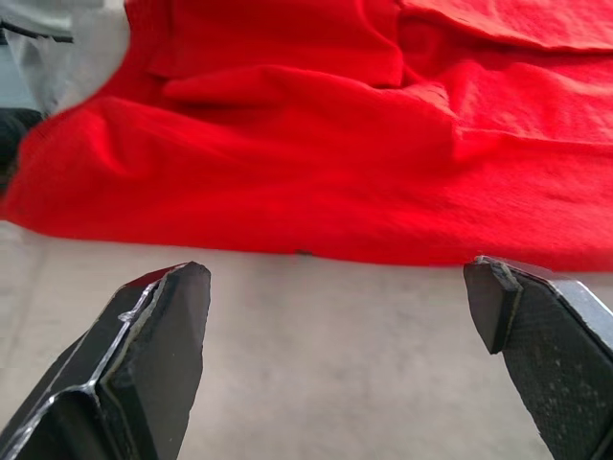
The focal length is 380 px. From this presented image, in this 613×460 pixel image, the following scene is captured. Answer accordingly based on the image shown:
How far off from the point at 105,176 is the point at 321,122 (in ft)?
0.27

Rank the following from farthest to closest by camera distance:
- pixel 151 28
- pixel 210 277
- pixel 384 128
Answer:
pixel 151 28
pixel 384 128
pixel 210 277

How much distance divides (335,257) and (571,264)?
84mm

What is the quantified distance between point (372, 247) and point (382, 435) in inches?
2.61

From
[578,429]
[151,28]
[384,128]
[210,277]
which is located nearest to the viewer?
[578,429]

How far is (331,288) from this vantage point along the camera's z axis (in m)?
0.13

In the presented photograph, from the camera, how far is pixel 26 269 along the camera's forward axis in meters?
0.13

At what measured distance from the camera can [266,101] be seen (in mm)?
148

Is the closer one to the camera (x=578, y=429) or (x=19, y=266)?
(x=578, y=429)

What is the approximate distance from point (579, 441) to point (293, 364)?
78 millimetres

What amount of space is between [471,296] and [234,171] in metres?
0.09

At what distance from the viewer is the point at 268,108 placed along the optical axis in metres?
0.15

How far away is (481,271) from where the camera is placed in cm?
9.1

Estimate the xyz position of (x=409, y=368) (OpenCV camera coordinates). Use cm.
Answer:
(3.3, 4.6, 12.1)

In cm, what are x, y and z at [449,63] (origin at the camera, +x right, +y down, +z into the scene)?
(7.1, -8.1, 18.5)

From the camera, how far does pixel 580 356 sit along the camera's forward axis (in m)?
0.06

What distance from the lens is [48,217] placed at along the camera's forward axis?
0.445 feet

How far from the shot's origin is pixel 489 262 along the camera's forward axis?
0.09 meters

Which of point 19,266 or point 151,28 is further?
point 151,28

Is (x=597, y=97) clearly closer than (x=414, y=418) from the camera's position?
No

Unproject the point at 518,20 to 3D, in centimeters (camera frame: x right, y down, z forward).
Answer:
(11.5, -11.2, 20.0)

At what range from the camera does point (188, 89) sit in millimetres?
155

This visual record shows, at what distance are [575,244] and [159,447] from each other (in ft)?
0.46
